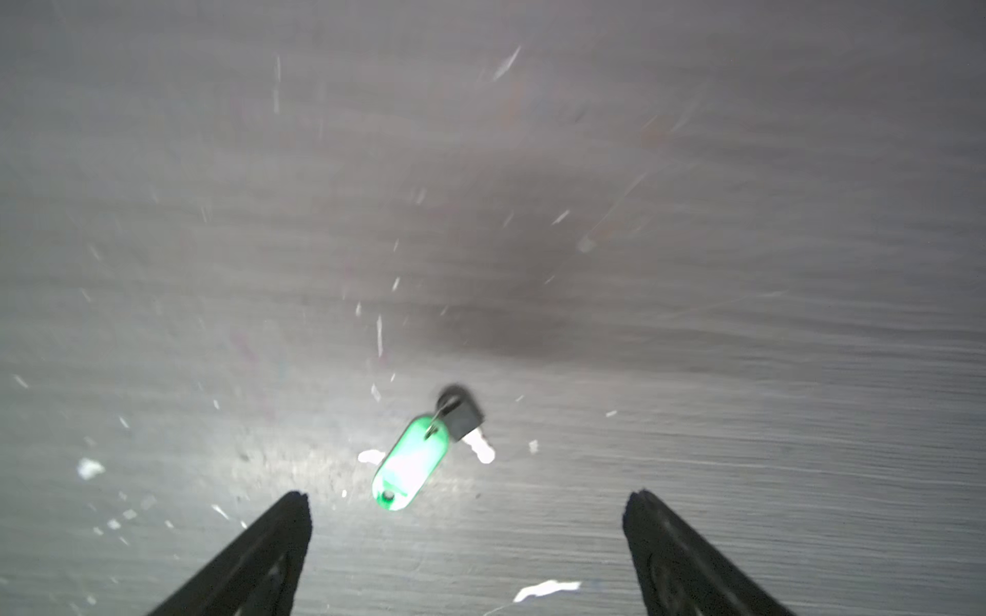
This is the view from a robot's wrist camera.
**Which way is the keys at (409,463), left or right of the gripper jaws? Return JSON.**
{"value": "left"}

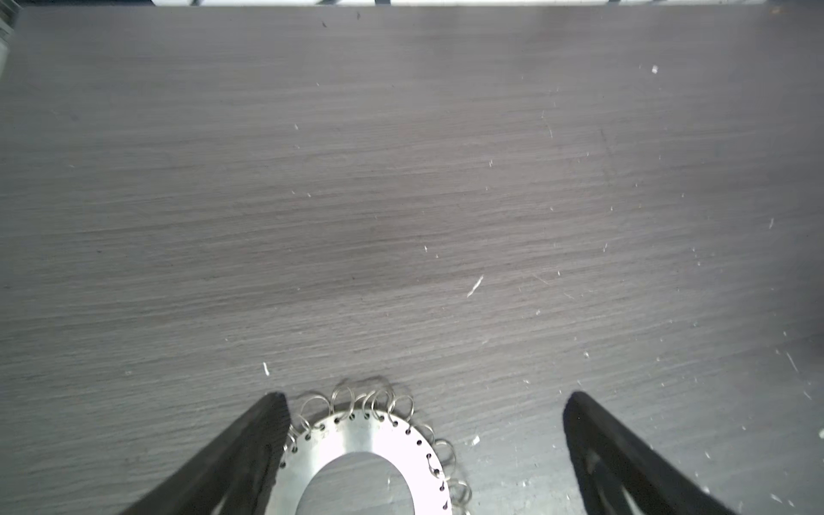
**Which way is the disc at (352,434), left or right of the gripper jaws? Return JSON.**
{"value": "left"}

